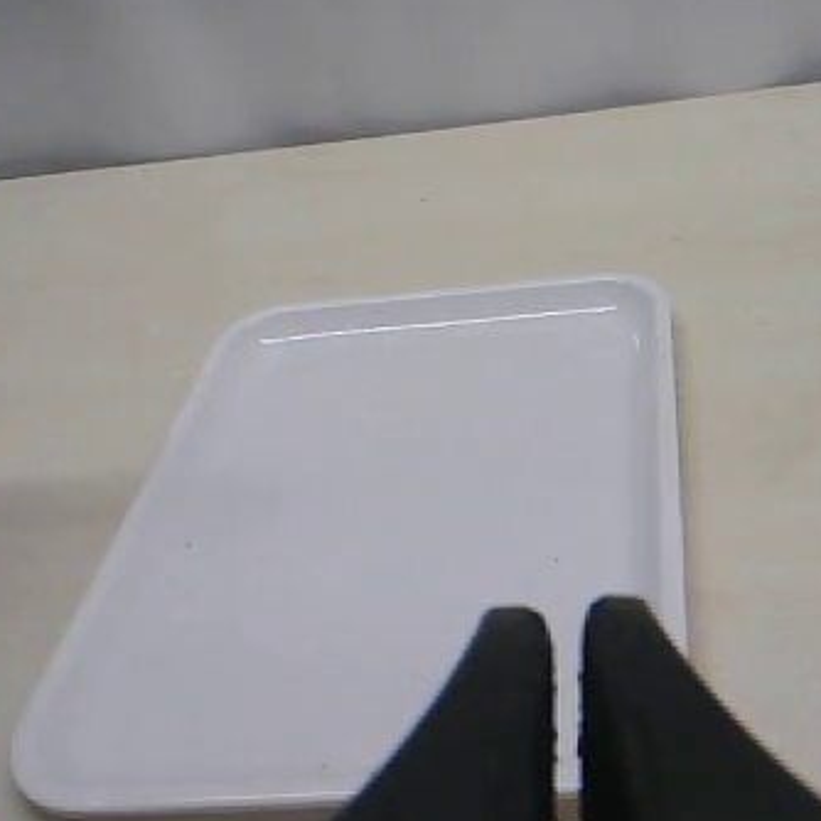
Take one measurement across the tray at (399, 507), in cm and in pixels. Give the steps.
Real span ≈ 19.6 cm
Edge pixels: (109, 552), (682, 545)
Span in pixels = sqrt((682 - 109)^2 + (552 - 545)^2) = 573 px
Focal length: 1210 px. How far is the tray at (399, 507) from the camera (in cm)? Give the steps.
Depth = focal length * real span / span in pixels = 1210 * 19.6 / 573 = 41.4 cm
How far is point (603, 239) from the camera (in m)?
0.58
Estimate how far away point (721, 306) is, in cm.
51.8
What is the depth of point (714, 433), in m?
0.45
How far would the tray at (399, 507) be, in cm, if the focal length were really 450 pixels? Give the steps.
Depth = focal length * real span / span in pixels = 450 * 19.6 / 573 = 15.4 cm
